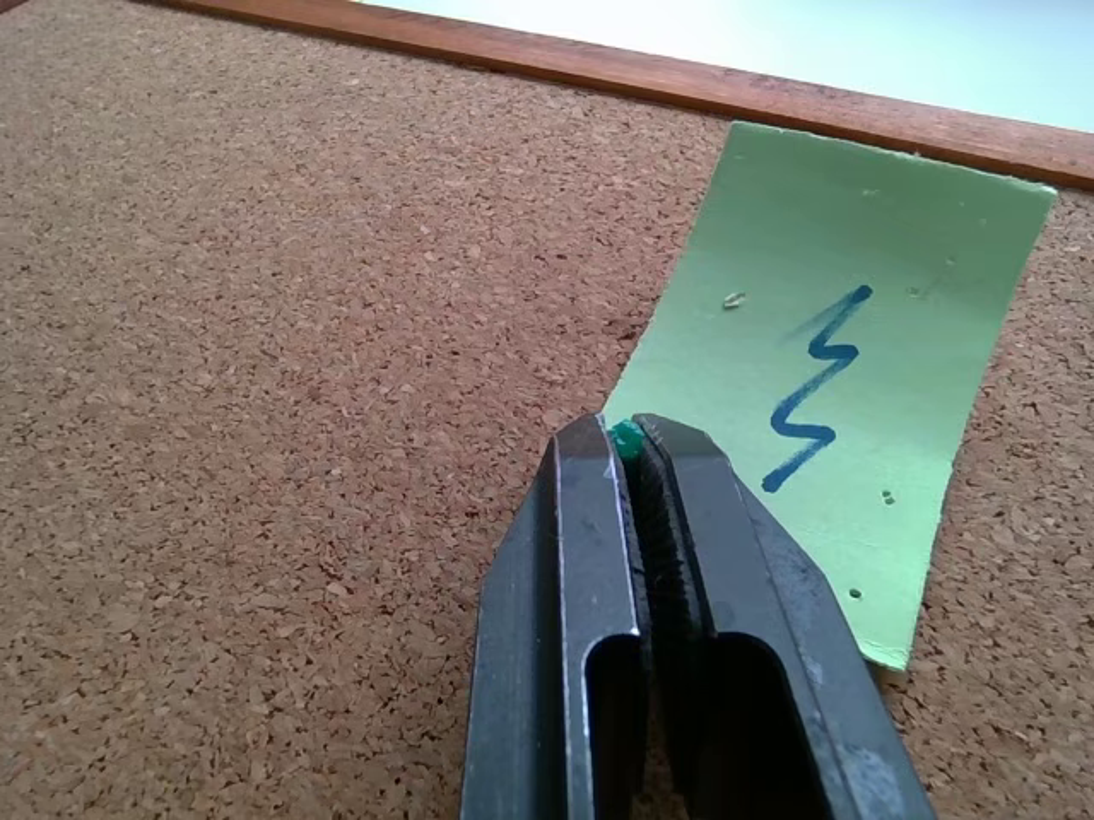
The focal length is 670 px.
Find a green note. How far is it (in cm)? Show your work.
Position in the image: (823, 332)
Endpoints: (649, 326), (964, 425)
Size in pixels = sqrt((964 - 649)^2 + (425 - 326)^2) = 330 px
Real size: about 5.1 cm
Depth = focal length * real size / size in pixels = 670 * 5.1 / 330 = 10.4 cm
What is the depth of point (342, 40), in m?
0.192
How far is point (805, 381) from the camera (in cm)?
10.7
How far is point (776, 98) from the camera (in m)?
0.158
